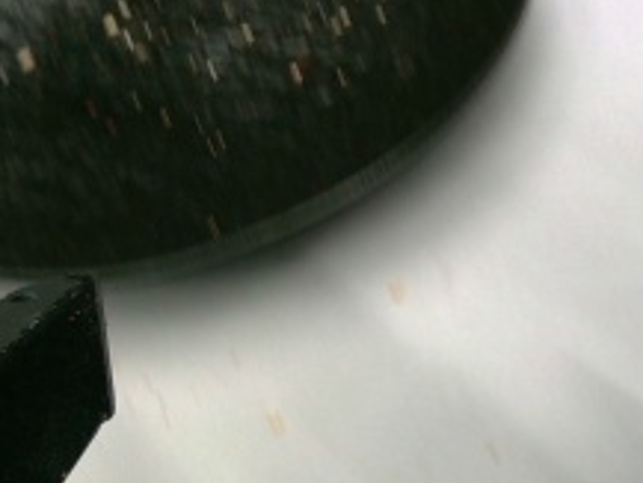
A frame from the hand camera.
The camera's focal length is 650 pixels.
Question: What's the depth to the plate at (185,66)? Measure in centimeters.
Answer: Roughly 19.9 cm.

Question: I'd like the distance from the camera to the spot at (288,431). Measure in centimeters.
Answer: Roughly 13.3 cm.

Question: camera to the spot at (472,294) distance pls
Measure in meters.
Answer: Roughly 0.141 m.

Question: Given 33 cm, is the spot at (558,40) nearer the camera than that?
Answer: Yep.

